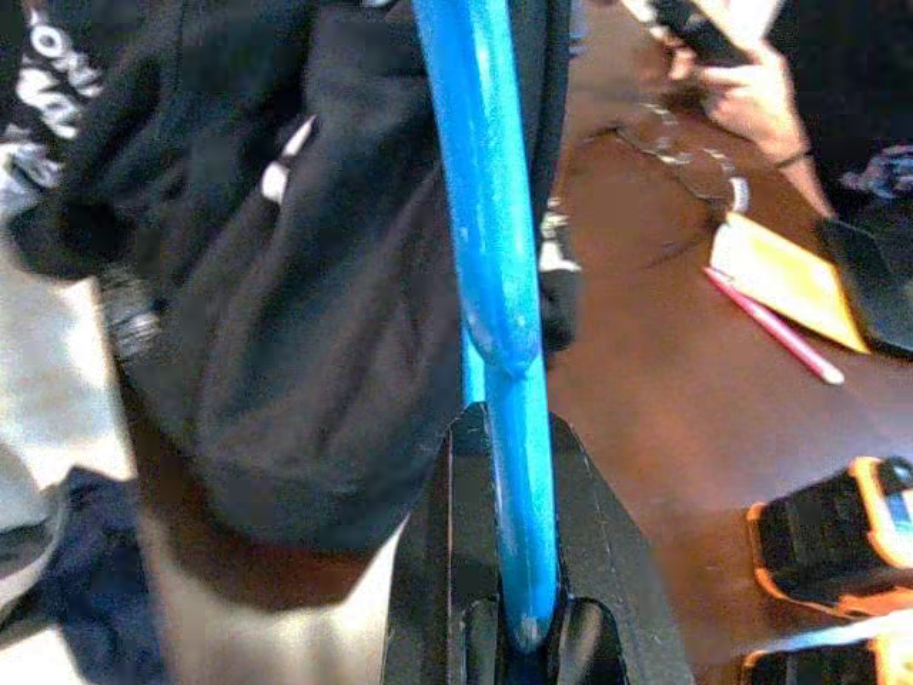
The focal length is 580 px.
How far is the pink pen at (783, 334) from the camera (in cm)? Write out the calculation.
True size ≈ 15.0 cm
Edge pixels: (707, 267), (840, 383)
Size in the image = √((840 - 707)² + (383 - 267)²) = 176 px
Distance = focal length · true size / size in the image = 580 · 15.0 / 176 = 49.4 cm
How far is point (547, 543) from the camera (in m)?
0.063
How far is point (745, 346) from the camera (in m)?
0.482
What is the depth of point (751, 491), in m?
0.394
